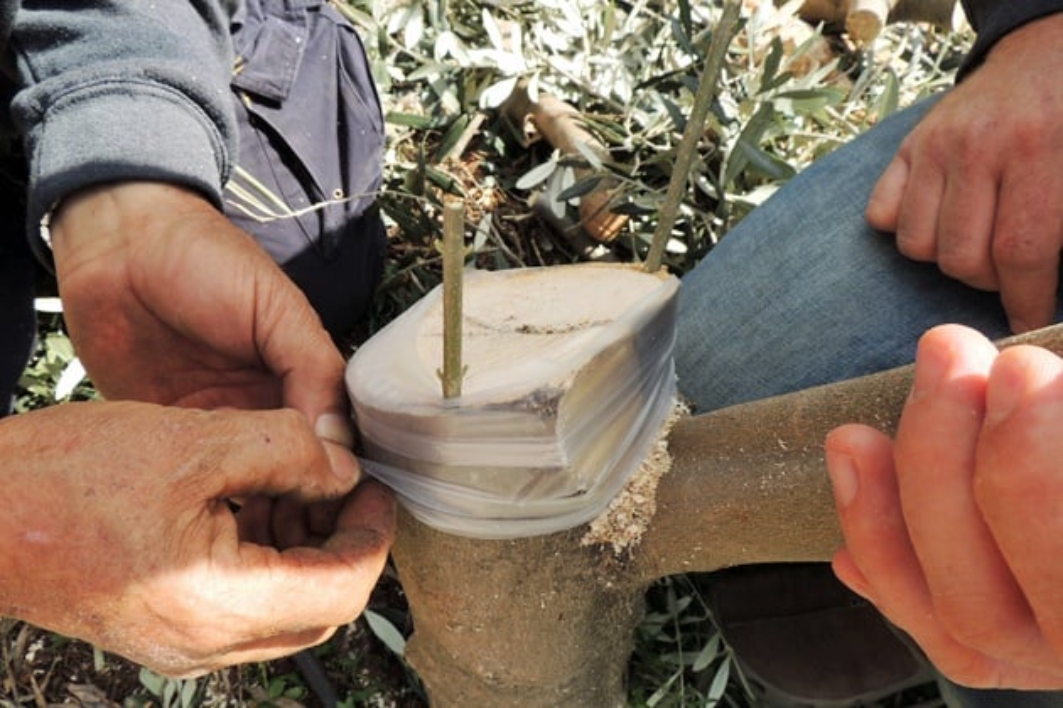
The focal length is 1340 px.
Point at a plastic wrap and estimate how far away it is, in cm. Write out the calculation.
Position in the image: (520, 396)
Endpoints: (365, 467), (672, 326)
Span in pixels = sqrt((672 - 365)^2 + (467 - 326)^2) = 338 px
Physical span: about 12.0 cm
Depth = focal length * physical span / span in pixels = 1340 * 12.0 / 338 = 47.6 cm
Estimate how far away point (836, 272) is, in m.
0.642
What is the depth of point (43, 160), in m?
0.584
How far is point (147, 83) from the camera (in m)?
0.600
